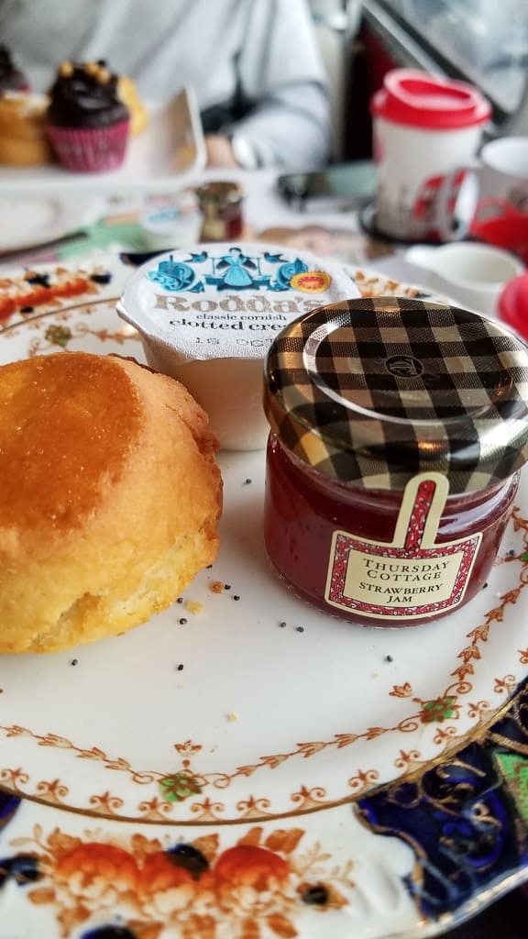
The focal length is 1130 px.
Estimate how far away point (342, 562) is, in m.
0.523
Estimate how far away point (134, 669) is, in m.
0.535
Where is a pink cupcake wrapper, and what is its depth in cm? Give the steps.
Location: (90, 147)
Opposite edges: (52, 147), (126, 146)
Span in the image = sqrt((126 - 52)**2 + (147 - 146)**2) = 74 px
Physical span ~ 5.7 cm
Distance = focal length * physical span / span in the image = 1130 * 5.7 / 74 = 87.0 cm
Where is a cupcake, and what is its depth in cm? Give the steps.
Location: (87, 117)
Opposite edges: (79, 63), (96, 171)
Span in the image = sqrt((96 - 79)**2 + (171 - 63)**2) = 109 px
Physical span ~ 8.6 cm
Distance = focal length * physical span / span in the image = 1130 * 8.6 / 109 = 89.2 cm
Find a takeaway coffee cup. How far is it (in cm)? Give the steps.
Location: (423, 151)
Opposite edges: (412, 239), (433, 76)
Span in the image = sqrt((433 - 412)**2 + (239 - 76)**2) = 164 px
Physical span ~ 11.9 cm
Distance = focal length * physical span / span in the image = 1130 * 11.9 / 164 = 82.0 cm
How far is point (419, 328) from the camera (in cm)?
53.7
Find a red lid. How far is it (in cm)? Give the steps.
Location: (428, 101)
Opposite edges: (375, 93), (490, 110)
Span in the image = sqrt((490 - 375)**2 + (110 - 93)**2) = 116 px
Physical span ~ 8.3 cm
Distance = focal length * physical span / span in the image = 1130 * 8.3 / 116 = 80.9 cm
